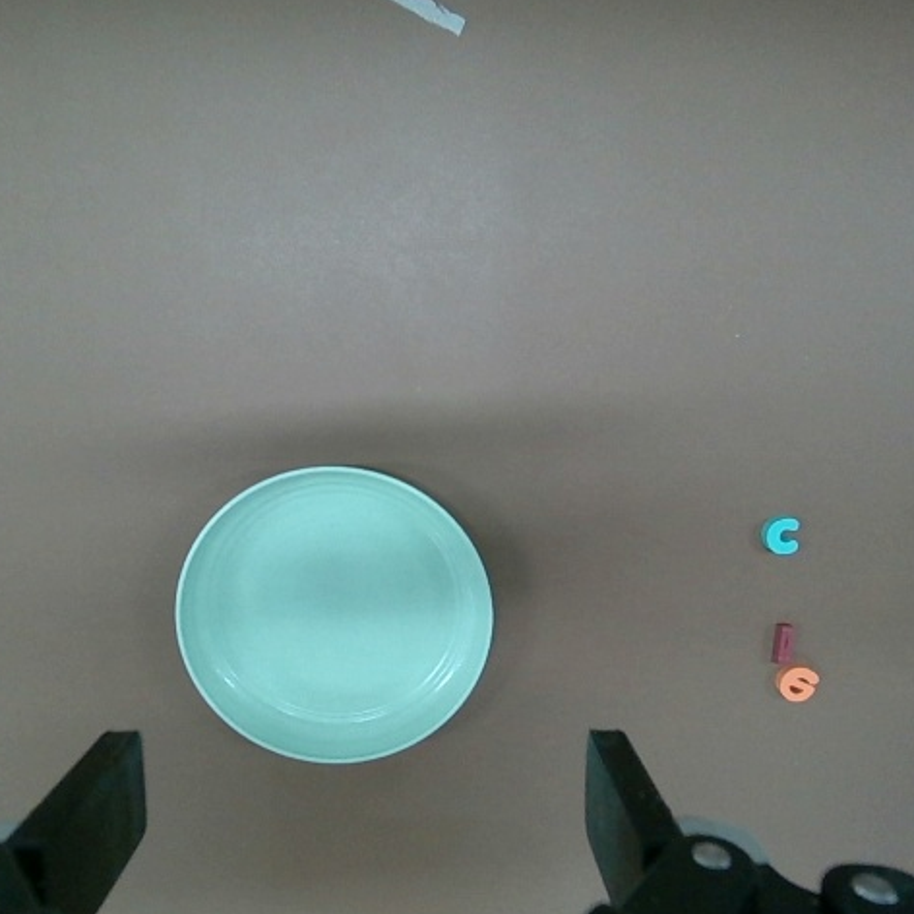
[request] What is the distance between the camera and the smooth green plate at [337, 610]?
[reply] Around 488mm.
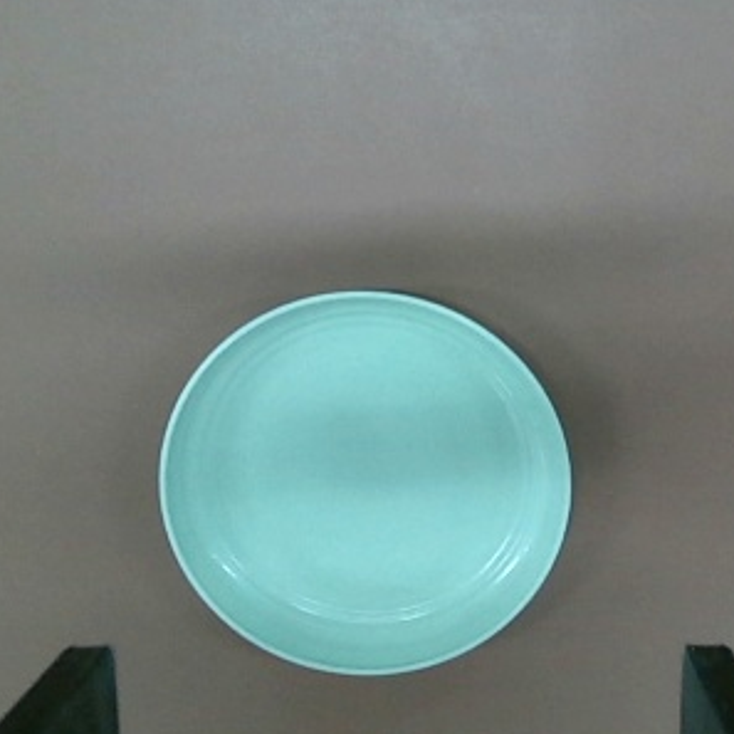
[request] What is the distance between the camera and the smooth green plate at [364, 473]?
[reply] Around 480mm.
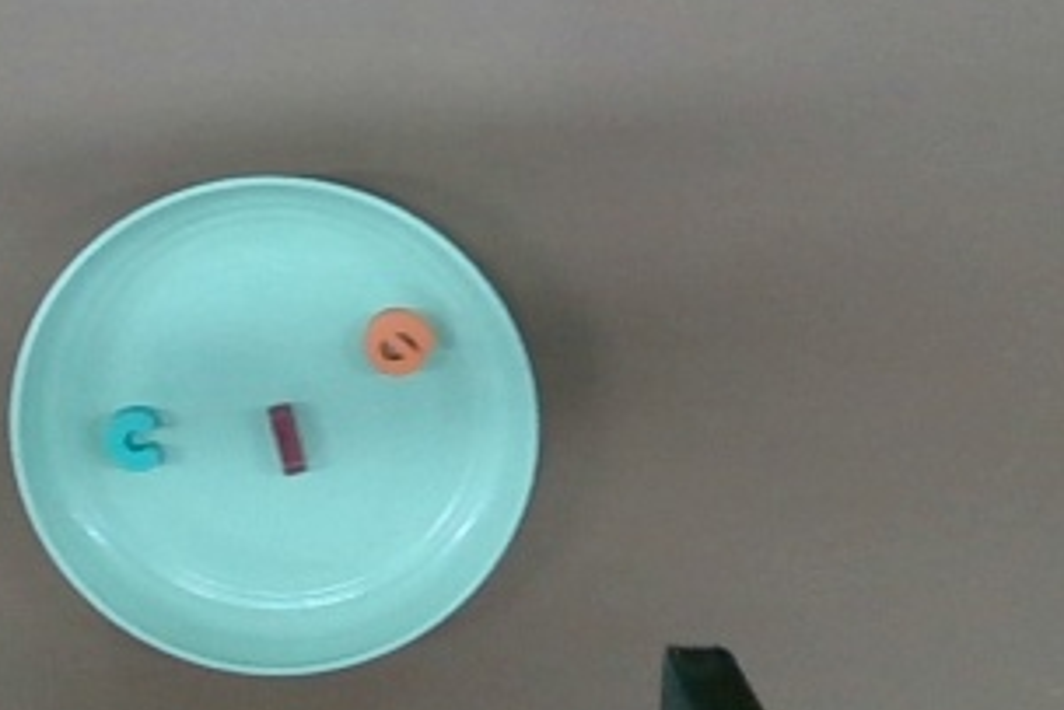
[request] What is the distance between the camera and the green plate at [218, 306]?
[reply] Around 521mm.
